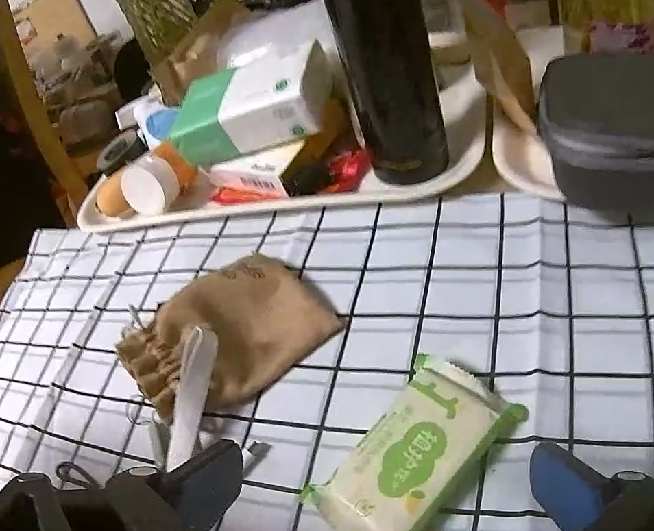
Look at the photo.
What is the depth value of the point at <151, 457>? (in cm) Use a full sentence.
Seen from the camera, the point at <151, 457> lies at a depth of 30.9 cm.
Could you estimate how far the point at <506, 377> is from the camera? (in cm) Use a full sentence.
From the viewpoint of this photo, the point at <506, 377> is 26.6 cm away.
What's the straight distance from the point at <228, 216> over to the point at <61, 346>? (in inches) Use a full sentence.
The distance separating the point at <228, 216> and the point at <61, 346> is roughly 7.6 in.
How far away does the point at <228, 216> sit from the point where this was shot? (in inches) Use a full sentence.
From where the picture was taken, the point at <228, 216> is about 17.9 in away.
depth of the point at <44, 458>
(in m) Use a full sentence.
From the viewpoint of this photo, the point at <44, 458> is 0.335 m away.
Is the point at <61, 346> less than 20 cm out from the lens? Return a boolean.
False
